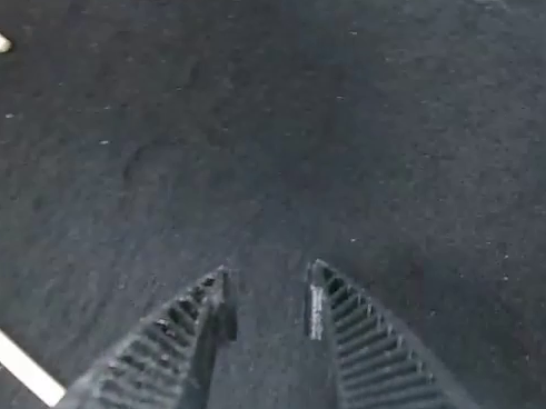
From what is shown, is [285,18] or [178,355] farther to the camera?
[285,18]

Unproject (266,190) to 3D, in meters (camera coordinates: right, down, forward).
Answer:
(-0.002, -0.005, 0.181)

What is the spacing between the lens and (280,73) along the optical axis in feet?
0.625

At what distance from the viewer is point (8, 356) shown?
0.169 metres

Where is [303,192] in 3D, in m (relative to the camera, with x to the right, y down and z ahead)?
(0.011, -0.004, 0.181)

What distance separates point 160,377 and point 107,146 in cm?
11.6

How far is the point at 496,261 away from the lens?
17.3 centimetres

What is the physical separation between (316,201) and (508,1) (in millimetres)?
107

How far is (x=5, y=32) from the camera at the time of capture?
0.643 ft

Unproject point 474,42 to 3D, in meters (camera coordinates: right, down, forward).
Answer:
(0.075, -0.061, 0.191)

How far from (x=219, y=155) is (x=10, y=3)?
10.3 cm

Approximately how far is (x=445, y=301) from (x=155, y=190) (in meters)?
0.108

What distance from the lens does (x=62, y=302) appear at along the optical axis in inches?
6.84

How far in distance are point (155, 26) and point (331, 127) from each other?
78 millimetres

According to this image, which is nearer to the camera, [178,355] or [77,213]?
[178,355]

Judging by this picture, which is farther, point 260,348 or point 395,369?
point 260,348

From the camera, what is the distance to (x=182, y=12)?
0.645 feet

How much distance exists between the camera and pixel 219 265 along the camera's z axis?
0.175 meters

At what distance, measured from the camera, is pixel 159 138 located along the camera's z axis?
186 millimetres

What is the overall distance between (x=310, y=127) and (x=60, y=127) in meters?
0.092

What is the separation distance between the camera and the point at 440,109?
0.186 metres
